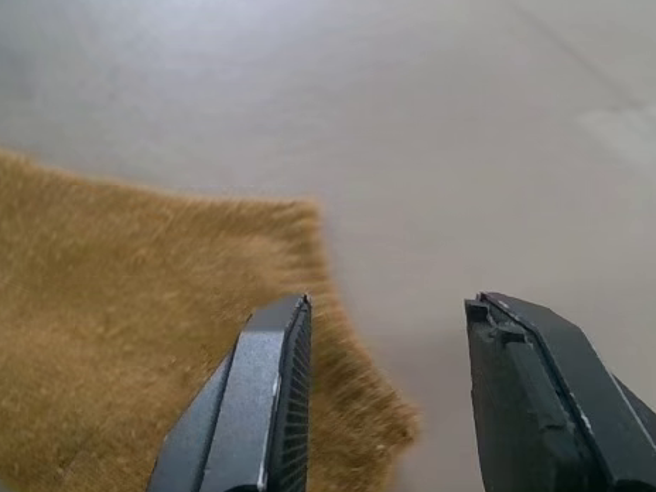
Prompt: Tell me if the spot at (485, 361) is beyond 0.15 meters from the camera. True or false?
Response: False

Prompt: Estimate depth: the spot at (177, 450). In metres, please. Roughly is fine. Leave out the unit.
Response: 0.06

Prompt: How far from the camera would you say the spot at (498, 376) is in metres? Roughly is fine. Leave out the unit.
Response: 0.08

